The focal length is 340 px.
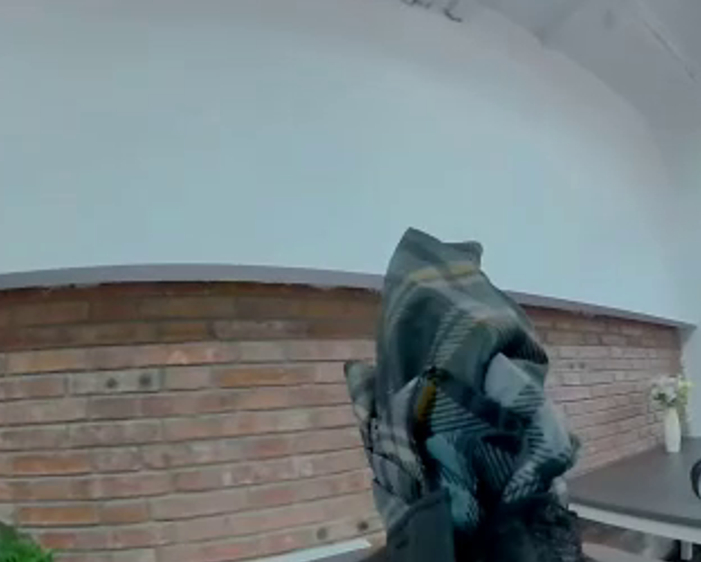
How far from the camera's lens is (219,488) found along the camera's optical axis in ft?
2.55

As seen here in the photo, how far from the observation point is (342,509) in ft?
2.63

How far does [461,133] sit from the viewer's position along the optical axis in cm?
117.5

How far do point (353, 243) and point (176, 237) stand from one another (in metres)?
0.42

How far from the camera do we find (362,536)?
0.78 metres

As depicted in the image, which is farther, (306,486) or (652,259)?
(652,259)

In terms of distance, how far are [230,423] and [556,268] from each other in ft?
3.81

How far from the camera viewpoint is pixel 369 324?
3.354 ft

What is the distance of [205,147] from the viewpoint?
0.93 m

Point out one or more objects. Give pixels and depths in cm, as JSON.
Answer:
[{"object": "umbrella", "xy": [466, 551], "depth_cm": 6.5}]

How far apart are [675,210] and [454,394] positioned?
258.1cm

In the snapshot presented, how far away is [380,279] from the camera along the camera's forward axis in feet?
3.13

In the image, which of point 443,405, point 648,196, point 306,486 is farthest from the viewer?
point 648,196

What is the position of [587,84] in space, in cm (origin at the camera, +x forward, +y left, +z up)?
(169.4, -126.8, 129.3)

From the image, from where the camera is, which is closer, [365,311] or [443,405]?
[443,405]

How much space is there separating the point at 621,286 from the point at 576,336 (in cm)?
31.8

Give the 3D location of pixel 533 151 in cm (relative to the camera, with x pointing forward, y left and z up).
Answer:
(126.4, -68.7, 56.4)

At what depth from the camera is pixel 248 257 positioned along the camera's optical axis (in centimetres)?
86.0
